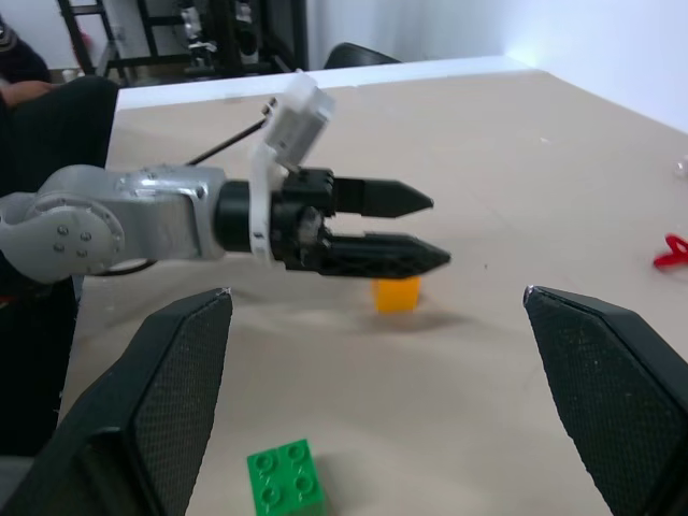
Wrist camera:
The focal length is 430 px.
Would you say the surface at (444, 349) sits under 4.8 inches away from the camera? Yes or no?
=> no
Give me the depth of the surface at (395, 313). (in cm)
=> approximately 31.8 centimeters
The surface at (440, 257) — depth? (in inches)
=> approximately 10.6 inches
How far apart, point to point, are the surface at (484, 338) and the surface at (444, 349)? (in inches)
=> approximately 1.3 inches
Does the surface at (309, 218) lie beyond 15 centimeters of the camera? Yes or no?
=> yes
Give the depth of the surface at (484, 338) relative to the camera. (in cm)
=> approximately 30.0 centimeters
